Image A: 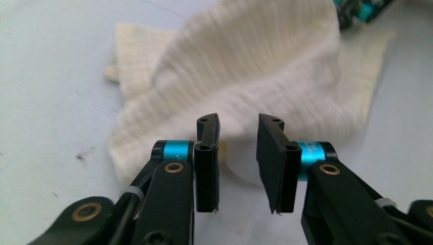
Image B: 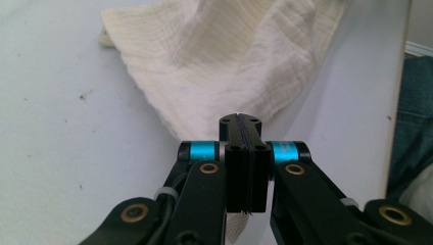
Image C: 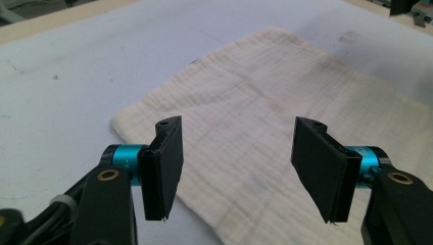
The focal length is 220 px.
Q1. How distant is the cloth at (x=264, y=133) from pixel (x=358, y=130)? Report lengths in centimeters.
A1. 10.5 centimeters.

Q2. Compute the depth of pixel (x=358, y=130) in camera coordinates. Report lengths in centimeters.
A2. 23.7 centimeters.

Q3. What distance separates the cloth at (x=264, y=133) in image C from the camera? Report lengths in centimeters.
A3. 22.3 centimeters.

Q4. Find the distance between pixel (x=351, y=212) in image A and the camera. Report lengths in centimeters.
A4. 5.3 centimeters.

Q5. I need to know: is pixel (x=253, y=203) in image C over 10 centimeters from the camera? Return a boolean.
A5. True

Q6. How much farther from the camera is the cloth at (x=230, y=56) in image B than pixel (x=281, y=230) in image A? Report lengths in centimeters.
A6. 7.9 centimeters.

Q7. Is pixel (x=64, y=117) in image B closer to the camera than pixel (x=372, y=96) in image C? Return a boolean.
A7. True

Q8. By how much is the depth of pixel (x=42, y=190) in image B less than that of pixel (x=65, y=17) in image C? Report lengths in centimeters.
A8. 14.2 centimeters.

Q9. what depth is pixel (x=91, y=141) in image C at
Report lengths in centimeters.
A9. 19.6 centimeters.

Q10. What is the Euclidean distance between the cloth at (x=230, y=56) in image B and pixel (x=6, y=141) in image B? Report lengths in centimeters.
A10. 21.5 centimeters.

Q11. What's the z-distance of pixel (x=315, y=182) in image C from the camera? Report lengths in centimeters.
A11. 8.3 centimeters.

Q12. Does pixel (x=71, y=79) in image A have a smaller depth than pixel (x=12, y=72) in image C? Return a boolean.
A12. True

